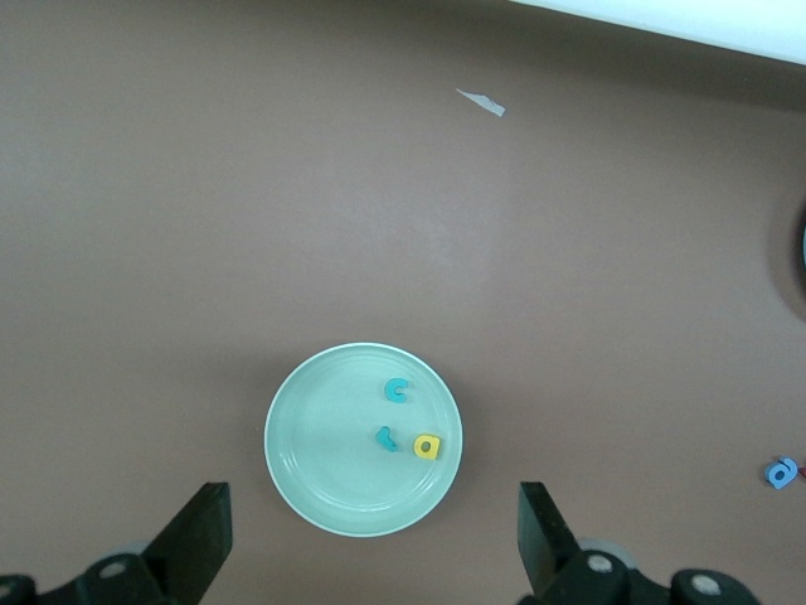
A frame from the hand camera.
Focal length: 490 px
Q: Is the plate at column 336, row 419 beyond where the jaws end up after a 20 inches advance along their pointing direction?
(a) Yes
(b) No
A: (b)
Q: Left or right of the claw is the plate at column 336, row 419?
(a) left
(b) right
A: (a)
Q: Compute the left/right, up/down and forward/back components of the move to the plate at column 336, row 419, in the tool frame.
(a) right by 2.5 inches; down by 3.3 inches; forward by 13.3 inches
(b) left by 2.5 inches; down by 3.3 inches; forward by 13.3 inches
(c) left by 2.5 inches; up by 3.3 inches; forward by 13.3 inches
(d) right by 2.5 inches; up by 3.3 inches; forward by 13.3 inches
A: (b)
